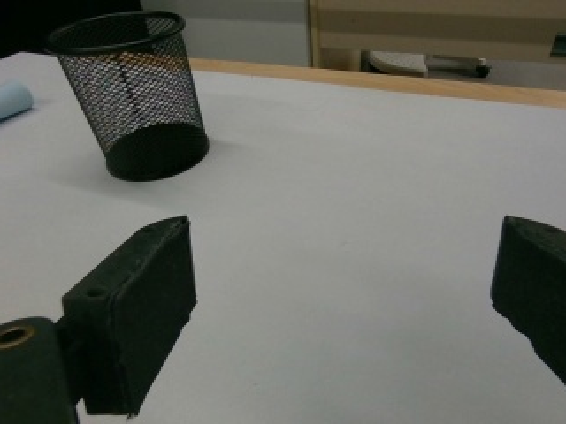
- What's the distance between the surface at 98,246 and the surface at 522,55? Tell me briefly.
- Looks like 138.4 cm.
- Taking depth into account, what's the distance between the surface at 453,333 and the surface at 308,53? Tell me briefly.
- 143.9 cm or so.
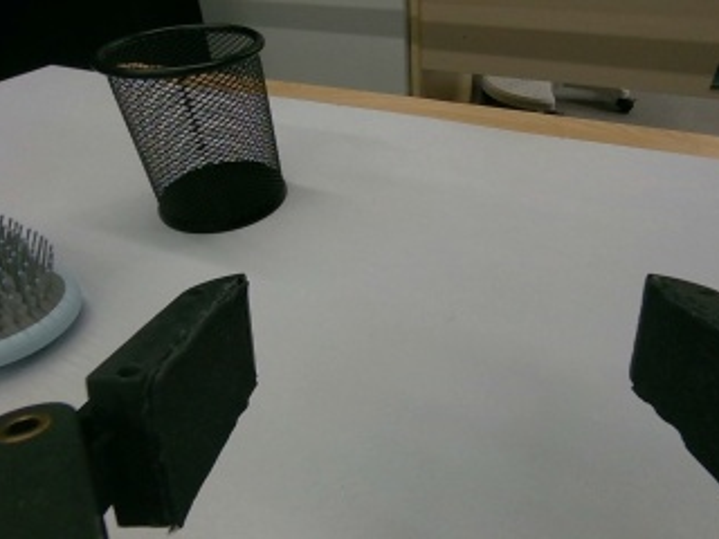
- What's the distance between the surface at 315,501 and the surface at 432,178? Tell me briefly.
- Looks like 23.0 cm.
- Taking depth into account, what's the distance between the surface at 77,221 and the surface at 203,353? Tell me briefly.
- 29.4 cm or so.
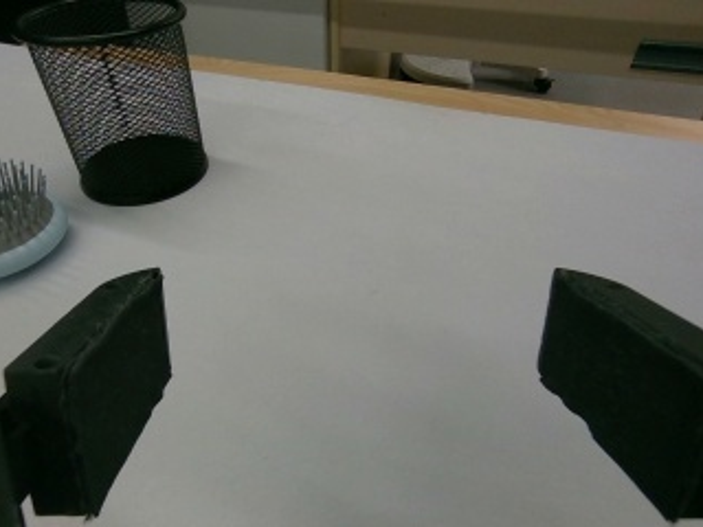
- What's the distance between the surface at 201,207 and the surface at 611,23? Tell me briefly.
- Looks like 127.7 cm.
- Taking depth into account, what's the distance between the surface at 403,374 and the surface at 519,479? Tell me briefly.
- 5.4 cm or so.
